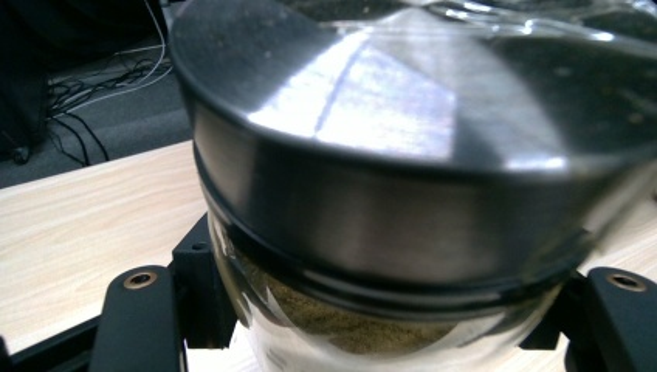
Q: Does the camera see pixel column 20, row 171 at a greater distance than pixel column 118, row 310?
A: Yes.
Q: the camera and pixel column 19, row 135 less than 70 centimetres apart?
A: No.
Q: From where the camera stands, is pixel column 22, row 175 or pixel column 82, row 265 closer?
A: Pixel column 82, row 265, it seems.
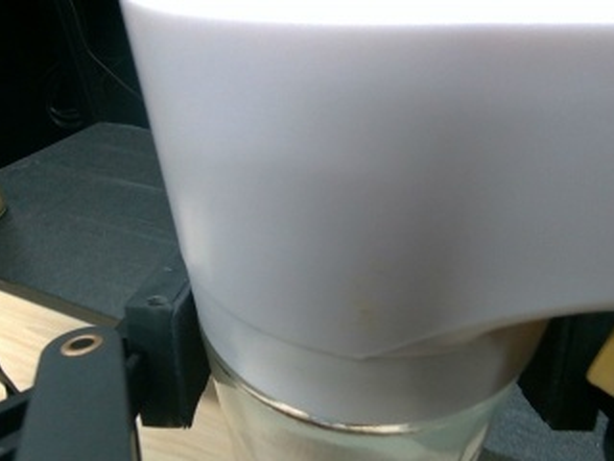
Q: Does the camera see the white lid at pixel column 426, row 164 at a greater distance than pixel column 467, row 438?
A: No.
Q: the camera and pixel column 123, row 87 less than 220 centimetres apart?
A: Yes.
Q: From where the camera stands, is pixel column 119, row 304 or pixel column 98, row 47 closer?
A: Pixel column 119, row 304, it seems.
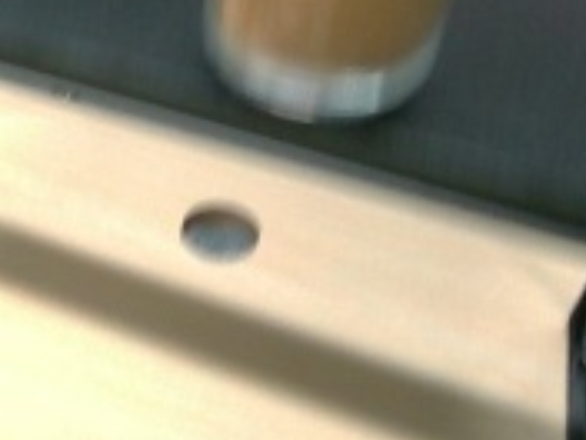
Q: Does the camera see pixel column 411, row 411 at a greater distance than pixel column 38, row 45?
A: Yes.
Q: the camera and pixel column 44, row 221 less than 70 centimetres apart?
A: Yes.
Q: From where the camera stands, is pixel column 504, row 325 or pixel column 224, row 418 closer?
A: Pixel column 224, row 418, it seems.
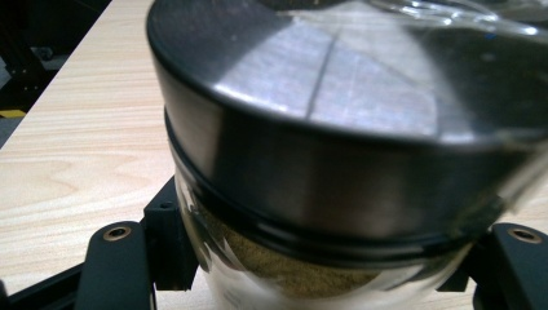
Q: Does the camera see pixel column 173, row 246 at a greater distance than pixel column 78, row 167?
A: No.
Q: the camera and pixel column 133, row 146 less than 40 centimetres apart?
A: Yes.
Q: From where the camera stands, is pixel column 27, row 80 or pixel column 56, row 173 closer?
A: Pixel column 56, row 173, it seems.
